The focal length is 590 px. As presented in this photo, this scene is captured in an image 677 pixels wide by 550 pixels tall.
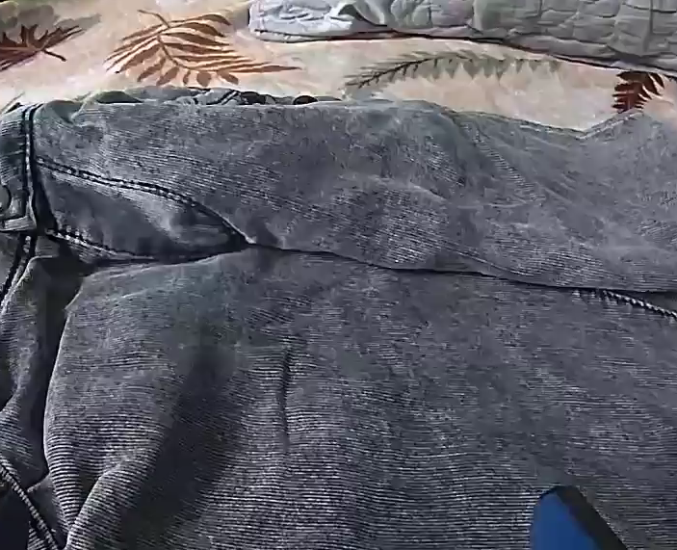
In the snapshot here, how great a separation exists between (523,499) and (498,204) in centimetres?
14.6

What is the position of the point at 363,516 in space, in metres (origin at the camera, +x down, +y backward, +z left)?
(0.078, -0.181, -0.009)

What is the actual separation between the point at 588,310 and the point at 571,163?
12.2 cm

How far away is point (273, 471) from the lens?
186 millimetres

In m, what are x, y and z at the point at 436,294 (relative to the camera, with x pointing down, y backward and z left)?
(0.008, -0.261, -0.044)

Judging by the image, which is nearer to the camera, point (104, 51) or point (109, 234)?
point (109, 234)

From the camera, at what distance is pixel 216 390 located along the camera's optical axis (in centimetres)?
20.3

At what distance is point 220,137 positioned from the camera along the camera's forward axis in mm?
237

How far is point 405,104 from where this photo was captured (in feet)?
0.988

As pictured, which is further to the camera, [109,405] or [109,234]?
[109,234]

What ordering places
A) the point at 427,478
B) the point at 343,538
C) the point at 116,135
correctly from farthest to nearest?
the point at 116,135 > the point at 427,478 > the point at 343,538

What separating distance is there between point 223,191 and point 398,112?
10.4cm

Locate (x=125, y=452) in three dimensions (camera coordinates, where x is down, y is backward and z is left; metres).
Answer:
(0.053, -0.165, 0.064)

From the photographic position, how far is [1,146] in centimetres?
23.1

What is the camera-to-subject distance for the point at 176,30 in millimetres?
453

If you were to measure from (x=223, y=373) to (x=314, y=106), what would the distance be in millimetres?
130

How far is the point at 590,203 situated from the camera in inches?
12.36

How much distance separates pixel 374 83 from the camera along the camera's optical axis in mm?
433

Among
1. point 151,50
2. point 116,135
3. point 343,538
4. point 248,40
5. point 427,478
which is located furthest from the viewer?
point 248,40

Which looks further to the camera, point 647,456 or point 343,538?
point 647,456

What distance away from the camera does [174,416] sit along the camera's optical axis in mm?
182

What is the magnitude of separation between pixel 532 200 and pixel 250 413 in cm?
17.9

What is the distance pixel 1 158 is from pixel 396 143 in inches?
7.15
